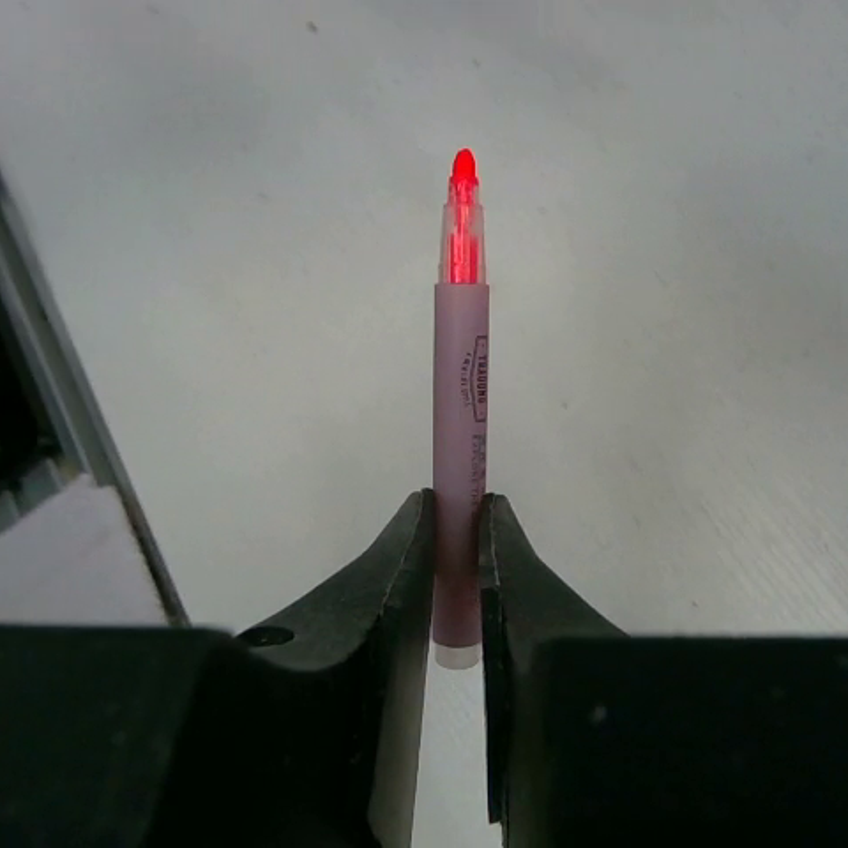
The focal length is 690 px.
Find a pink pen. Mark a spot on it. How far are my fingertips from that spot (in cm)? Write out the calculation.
Where the fingertips would meet: at (460, 511), depth ≈ 14.9 cm
Pink pen: at (460, 292), depth ≈ 13.4 cm
Ahead = object depth − fingertip depth = 13.4 − 14.9 = -1.5 cm
Right of the fingertips ≈ 0.1 cm
Down from the fingertips ≈ -4.4 cm
Total distance = √(ahead² + right² + down²) = √((-1.5)² + 0.1² + (-4.4)²) = 4.6 cm
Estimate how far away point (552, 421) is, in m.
0.299
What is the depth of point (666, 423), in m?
0.286
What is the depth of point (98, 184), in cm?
40.2
